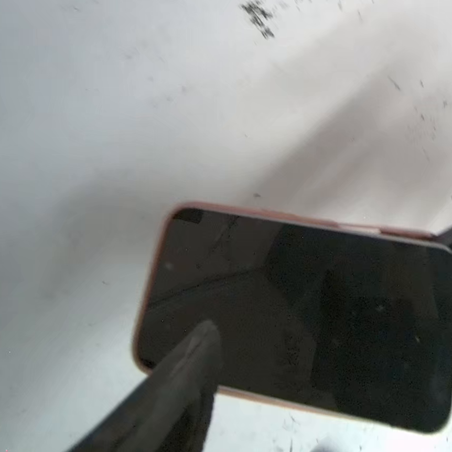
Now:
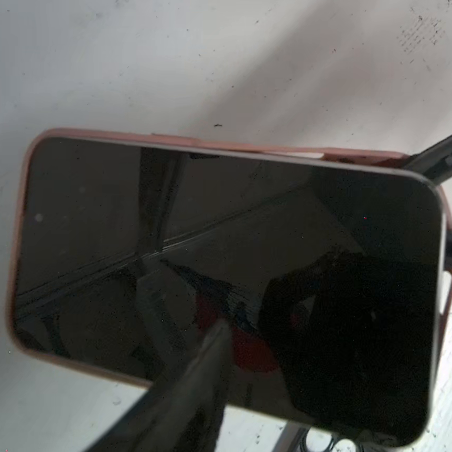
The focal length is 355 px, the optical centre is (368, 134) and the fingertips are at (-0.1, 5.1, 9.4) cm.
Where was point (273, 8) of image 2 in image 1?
[308, 102]
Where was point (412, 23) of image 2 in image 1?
[415, 120]
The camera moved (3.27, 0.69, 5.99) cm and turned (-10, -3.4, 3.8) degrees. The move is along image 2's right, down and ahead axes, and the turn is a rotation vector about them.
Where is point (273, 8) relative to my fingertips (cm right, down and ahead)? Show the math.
Same point in image 1: (308, 102)
Lens distortion: small
Corrected for the turn = (308, 102) rotated by (10, 3.4, -3.8) degrees = (324, 42)
Parallax in x = 324 - 273 = 51 px
Pixels from centre = 324 - 368 = -44 px
Depth = (focal length × move right - pixels from centre × move ahead) / parallax = (355 × 3.27 - (-44) × 5.99) / 51 = (1160.85 - (-263.56)) / 51 = 1424.41 / 51 = 27.9 cm
Right of the camera ≈ -7.5 cm
Down from the camera ≈ -9.3 cm
From the fingertips = (right, down, depth) - fingertips = (-7.5, -9.3, 27.9) - (-0.1, 5.1, 9.4) = (-7.4, -14.4, 18.5) cm
Between the fingers? no
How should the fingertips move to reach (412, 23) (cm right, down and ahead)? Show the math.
Same point in image 1: (415, 120)
Lens distortion: small, but non-square pixels can throw off triangulation
Depth ≈ 31.0 cm
Right of the camera ≈ 3.8 cm
Down from the camera ≈ -9.1 cm
From the fingertips = (right, down, depth) - fingertips = (3.8, -9.1, 31.0) - (-0.1, 5.1, 9.4) = (3.9, -14.2, 21.6) cm
Between the fingers? no
